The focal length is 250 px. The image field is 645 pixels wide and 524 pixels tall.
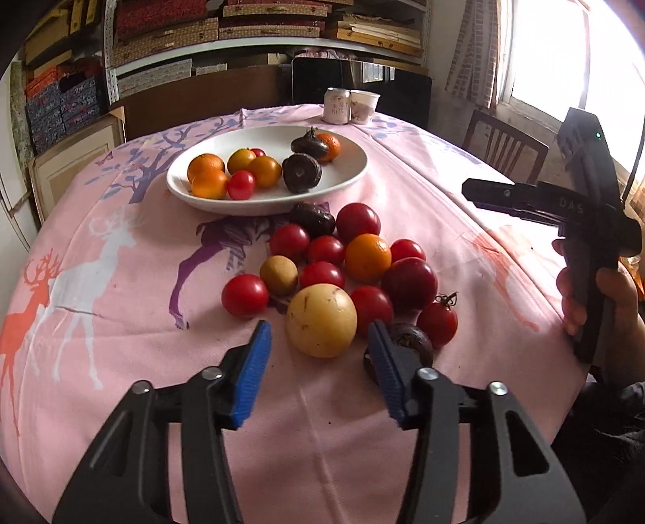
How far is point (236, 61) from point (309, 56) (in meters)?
0.399

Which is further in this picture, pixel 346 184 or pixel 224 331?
pixel 346 184

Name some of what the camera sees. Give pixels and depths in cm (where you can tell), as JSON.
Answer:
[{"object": "large yellow fruit", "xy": [321, 319], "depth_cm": 12.6}, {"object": "white plate", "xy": [351, 177]}, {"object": "wooden chair", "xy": [504, 145], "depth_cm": 68.7}, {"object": "can", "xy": [337, 105], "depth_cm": 49.4}, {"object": "dark fruit", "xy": [415, 343]}, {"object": "paper cup", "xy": [364, 106], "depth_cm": 50.4}]

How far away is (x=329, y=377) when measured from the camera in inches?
5.41

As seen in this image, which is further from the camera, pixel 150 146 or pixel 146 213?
pixel 150 146

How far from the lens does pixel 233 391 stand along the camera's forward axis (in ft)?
0.230

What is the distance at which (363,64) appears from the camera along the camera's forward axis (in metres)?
1.025

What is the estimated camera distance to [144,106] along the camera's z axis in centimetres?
78.2

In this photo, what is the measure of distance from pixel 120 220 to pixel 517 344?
0.433 meters

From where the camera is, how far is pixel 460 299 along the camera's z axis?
180 millimetres

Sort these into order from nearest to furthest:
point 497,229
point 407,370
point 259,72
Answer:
point 407,370
point 497,229
point 259,72

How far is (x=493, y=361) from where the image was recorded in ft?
0.448

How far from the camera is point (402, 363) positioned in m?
0.083

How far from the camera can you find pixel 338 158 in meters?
0.327

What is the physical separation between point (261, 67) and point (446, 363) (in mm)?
1362

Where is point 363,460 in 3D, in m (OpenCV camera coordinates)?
(0.023, 0.100, 0.097)

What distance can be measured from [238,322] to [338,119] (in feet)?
1.769

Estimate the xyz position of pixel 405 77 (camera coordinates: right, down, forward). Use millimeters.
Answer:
(533, -1163, 1137)
